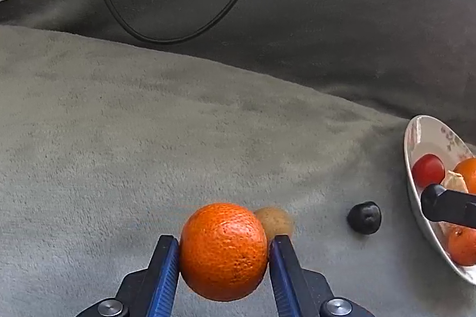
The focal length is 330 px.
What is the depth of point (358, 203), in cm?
23.8
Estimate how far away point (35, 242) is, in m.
0.14
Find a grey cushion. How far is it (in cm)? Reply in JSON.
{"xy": [14, 151], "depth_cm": 15.8}
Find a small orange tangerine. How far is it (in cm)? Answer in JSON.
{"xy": [224, 250], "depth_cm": 10.1}
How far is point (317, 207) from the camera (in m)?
0.22
